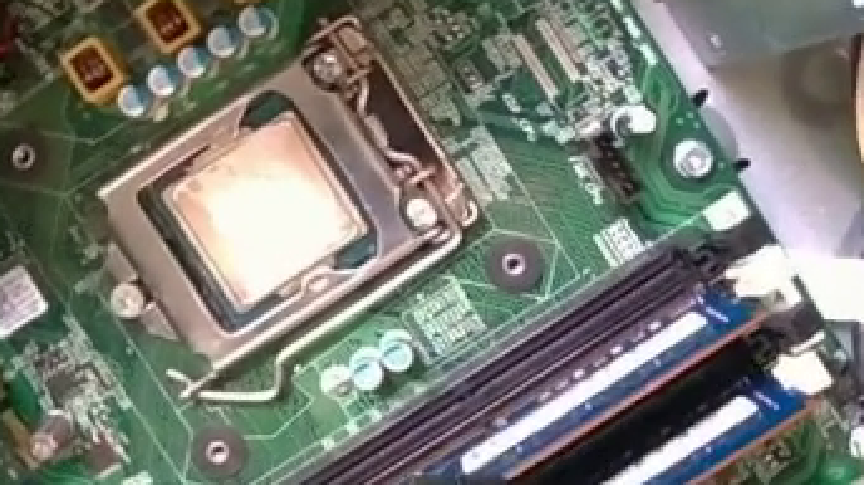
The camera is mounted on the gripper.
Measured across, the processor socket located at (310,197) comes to 68 mm.
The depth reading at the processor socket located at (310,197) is 205 mm.
